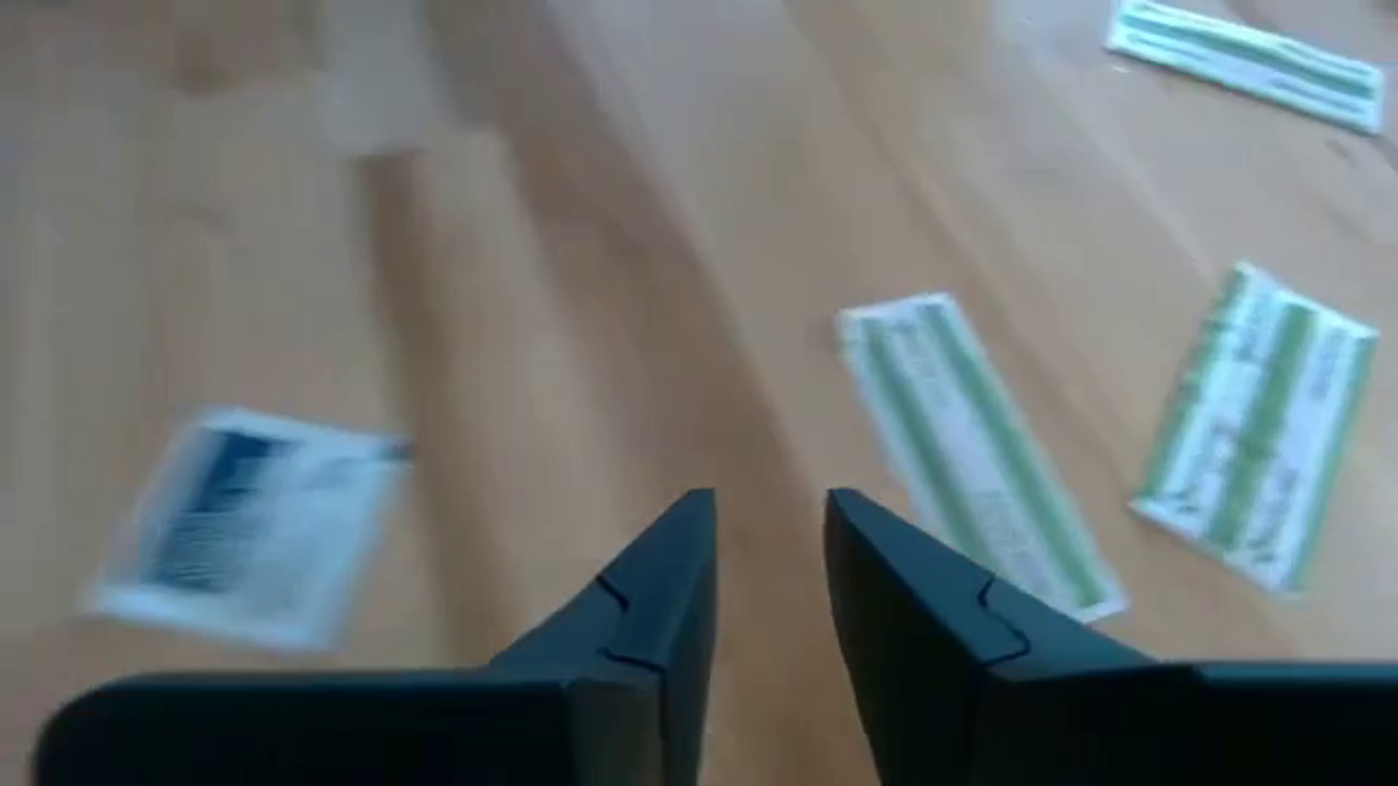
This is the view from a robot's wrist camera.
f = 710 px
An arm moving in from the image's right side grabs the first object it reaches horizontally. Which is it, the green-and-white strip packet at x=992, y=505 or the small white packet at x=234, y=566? the green-and-white strip packet
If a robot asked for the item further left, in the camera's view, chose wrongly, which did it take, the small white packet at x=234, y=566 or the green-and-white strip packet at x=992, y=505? the green-and-white strip packet
